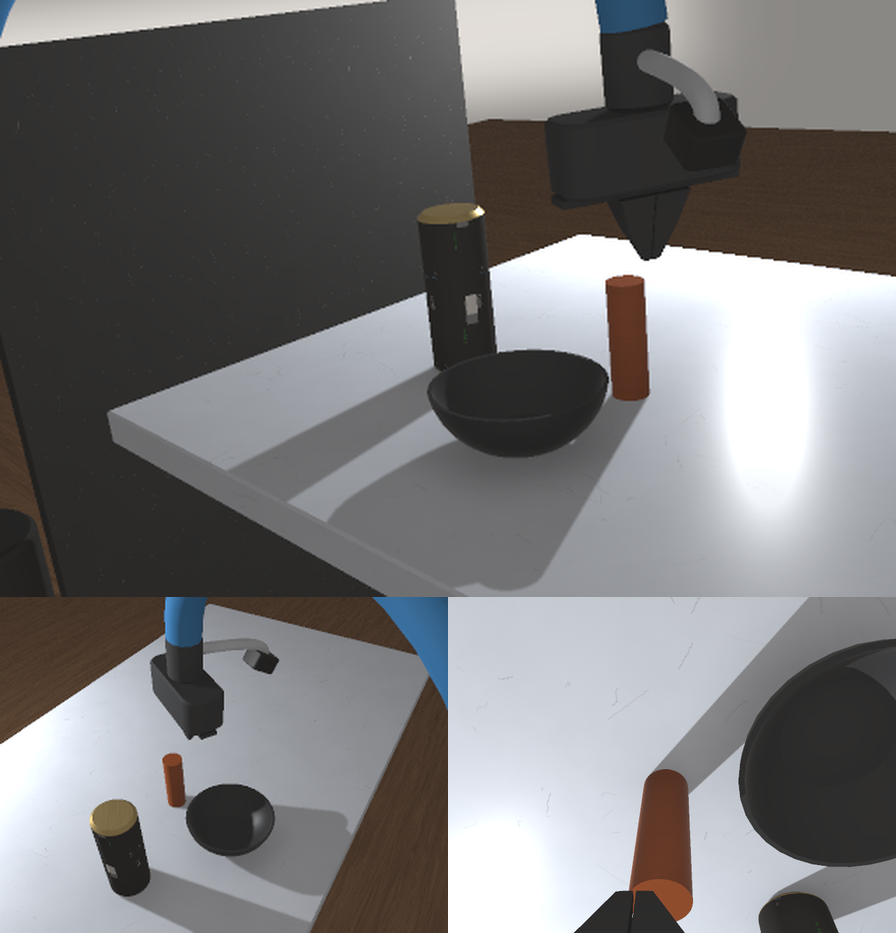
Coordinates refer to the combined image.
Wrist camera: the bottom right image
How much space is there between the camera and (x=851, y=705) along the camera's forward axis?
0.668 feet

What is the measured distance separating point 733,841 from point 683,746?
8.1cm

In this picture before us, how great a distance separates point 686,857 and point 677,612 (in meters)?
0.118

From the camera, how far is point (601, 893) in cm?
28.5

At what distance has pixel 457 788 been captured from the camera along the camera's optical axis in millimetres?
239

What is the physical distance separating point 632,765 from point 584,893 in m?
0.119

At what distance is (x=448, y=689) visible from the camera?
0.207 meters

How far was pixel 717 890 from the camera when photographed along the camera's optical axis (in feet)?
0.924

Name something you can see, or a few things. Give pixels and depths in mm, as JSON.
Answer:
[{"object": "bowl", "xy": [827, 761], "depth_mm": 221}, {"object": "cylinder", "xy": [664, 843], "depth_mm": 172}]

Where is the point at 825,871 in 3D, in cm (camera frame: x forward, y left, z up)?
(27.0, -11.0, -7.6)

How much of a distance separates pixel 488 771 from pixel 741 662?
16.4cm

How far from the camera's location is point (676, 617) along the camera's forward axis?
0.611 ft

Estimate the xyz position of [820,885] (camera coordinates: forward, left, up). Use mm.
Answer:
(278, -109, -89)

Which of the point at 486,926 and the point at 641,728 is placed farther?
the point at 486,926

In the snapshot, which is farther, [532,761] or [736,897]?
[736,897]

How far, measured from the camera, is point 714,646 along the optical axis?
193 mm

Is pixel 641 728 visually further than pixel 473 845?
No

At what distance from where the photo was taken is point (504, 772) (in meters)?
0.233
